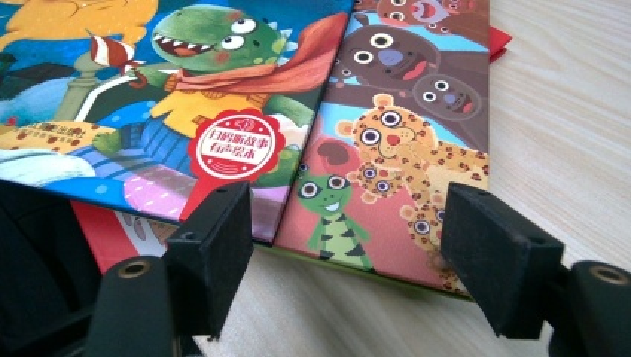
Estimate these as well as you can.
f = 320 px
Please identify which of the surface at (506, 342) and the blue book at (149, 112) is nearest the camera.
surface at (506, 342)
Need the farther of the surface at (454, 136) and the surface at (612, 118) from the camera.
surface at (612, 118)
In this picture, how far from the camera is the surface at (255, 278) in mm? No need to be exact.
139
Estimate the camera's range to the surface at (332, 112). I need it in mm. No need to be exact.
141
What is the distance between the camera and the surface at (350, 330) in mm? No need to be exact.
126
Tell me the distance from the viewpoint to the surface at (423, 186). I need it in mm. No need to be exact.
121
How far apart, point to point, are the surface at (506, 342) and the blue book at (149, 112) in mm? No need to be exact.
171
